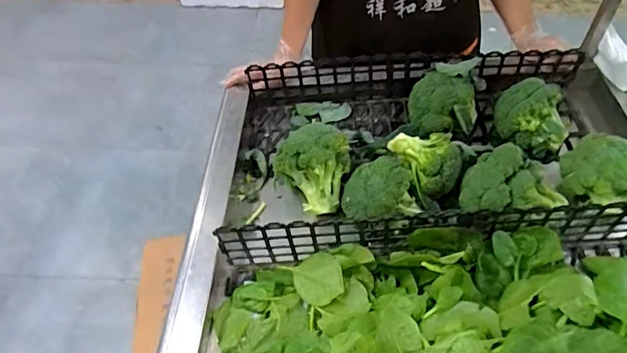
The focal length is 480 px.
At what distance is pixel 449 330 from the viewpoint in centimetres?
60.4

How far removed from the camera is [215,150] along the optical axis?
0.90m

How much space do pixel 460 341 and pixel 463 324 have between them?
0.03 meters

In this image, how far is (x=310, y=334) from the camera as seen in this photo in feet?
2.24

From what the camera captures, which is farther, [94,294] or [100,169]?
[100,169]

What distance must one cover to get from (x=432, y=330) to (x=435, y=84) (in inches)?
17.77

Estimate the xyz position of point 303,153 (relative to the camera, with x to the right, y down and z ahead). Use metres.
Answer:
(-0.017, -0.039, 0.801)

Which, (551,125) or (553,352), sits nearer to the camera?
(553,352)

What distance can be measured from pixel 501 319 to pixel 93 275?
56.14 inches

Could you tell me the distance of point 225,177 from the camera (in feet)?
2.81

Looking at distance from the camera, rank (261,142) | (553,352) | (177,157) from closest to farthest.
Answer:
(553,352)
(261,142)
(177,157)

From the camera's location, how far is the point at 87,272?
1.65m

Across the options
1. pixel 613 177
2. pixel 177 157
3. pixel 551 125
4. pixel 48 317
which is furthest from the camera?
pixel 177 157

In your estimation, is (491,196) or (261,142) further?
(261,142)

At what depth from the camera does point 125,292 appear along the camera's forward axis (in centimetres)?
154.9

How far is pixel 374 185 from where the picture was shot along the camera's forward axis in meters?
0.74

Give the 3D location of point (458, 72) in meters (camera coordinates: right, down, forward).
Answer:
(0.267, -0.191, 0.872)

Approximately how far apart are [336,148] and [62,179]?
1.48 meters

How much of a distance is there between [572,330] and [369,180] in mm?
337

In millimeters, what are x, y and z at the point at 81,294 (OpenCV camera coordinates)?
(-763, 386, 1573)

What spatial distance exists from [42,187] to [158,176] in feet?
1.67

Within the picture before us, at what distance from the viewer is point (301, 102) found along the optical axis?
1024 mm

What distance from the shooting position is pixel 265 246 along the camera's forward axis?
2.448 ft
